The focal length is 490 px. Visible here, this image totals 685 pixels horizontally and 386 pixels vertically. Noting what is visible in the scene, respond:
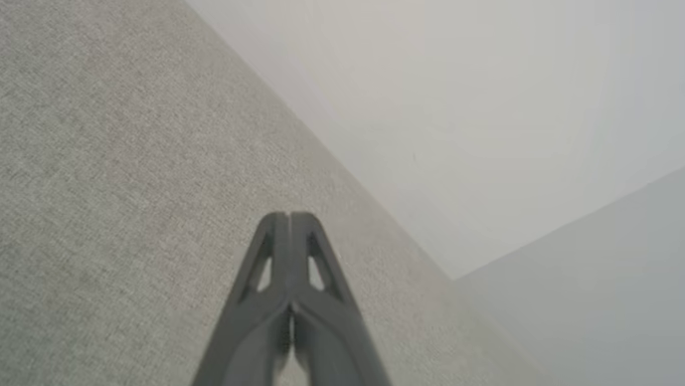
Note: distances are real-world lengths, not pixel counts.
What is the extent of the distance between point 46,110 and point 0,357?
4.39 inches

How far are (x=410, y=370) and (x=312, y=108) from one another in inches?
16.41

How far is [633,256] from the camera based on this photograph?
80.3cm

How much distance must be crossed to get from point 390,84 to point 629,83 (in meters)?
0.306

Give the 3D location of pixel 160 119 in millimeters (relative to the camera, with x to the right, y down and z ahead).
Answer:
(-105, -43, 272)

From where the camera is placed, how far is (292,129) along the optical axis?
421 mm

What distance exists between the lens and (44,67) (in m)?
0.223

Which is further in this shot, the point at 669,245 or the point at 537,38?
the point at 669,245

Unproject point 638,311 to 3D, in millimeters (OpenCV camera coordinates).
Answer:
(475, 188, 843)

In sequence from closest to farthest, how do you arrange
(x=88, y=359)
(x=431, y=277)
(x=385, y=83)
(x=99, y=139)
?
(x=88, y=359)
(x=99, y=139)
(x=431, y=277)
(x=385, y=83)

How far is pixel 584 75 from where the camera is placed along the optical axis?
0.644 metres

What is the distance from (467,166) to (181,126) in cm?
52.8

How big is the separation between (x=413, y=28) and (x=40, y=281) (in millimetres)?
539

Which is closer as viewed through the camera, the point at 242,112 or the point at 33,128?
the point at 33,128

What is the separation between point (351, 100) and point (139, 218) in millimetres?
484

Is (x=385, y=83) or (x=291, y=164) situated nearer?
(x=291, y=164)

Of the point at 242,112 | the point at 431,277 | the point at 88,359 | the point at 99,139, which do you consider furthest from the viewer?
the point at 431,277

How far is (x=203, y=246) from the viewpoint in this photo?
0.248 metres

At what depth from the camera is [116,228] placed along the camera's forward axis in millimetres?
210

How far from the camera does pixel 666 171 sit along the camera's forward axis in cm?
73.0

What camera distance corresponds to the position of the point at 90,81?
0.802 feet

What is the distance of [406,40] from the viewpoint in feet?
2.035

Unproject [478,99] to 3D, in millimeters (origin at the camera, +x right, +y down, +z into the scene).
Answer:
(184, -128, 669)
